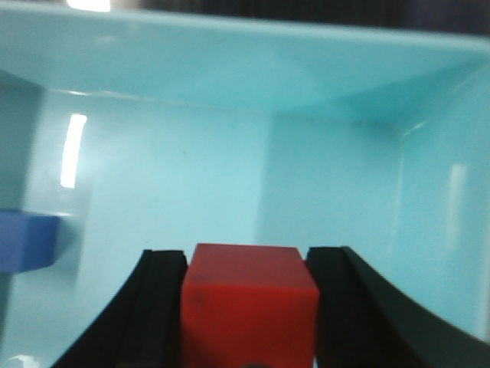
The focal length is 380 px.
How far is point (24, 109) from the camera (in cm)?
28.8
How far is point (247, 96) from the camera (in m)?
0.254
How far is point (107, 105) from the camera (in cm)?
28.4
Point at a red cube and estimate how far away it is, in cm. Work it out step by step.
Position in the image: (249, 300)
Edges: (181, 305), (318, 305)
Span in pixels = 318 - 181 = 137 px
Real span ≈ 3.2 cm
Depth = focal length * real span / span in pixels = 380 * 3.2 / 137 = 8.9 cm
